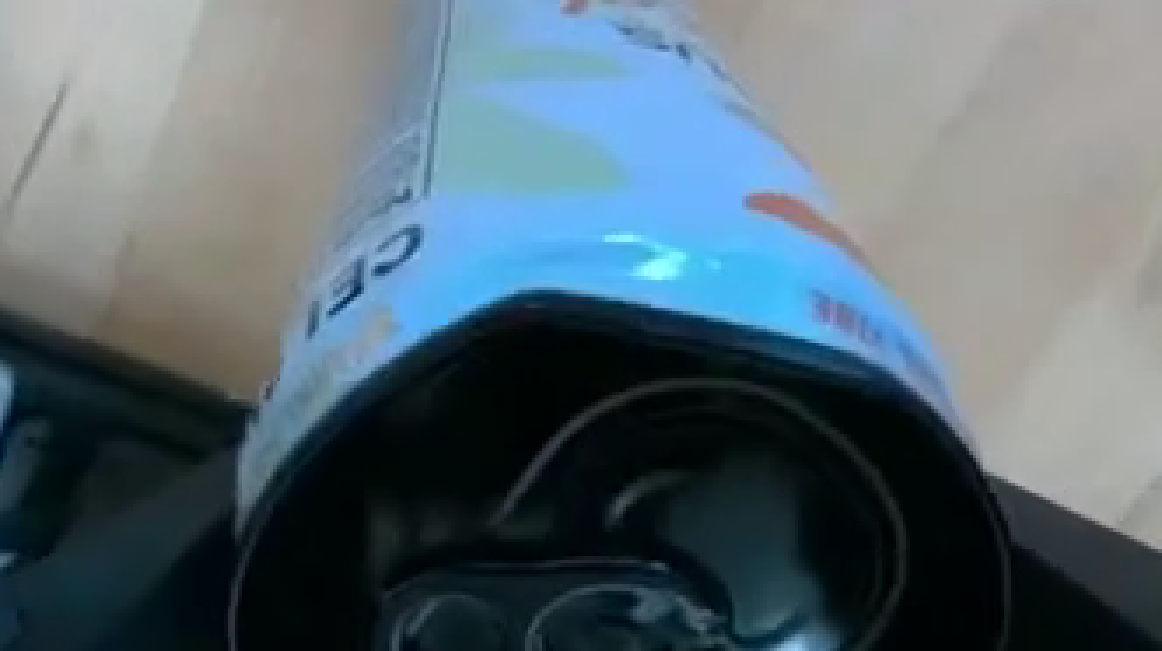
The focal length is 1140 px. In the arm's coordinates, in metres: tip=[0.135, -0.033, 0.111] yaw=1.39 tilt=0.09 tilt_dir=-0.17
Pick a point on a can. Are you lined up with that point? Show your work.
Can: at (624, 586)
Spot straight below the gripper: (562, 493)
Error right in the image ≈ 0.001 m
Error up in the image ≈ 0.010 m (measured in the arm's xy plane; from this camera angle, the point appears below the landing spot)
Image right, in the arm's axes = (cos(yaw), sin(yaw)) = (cos(1.39), sin(1.39)) = (0.180, 0.984)
Image up, in the arm's axes = (-sin(yaw), cos(yaw)) = (-0.984, 0.180)
Move = error right × image right + error up × image up = 0.001 × (0.180, 0.984) + 0.010 × (-0.984, 0.180) = (-0.010, 0.003) m
Target = tip + move = (0.135, -0.033) + (-0.010, 0.003) = (0.125, -0.030) m
Length of the move = √((-0.010)² + 0.003²) = 0.010 m
Lined up (within 0.02 m)? 0.010 < 0.02, so yes
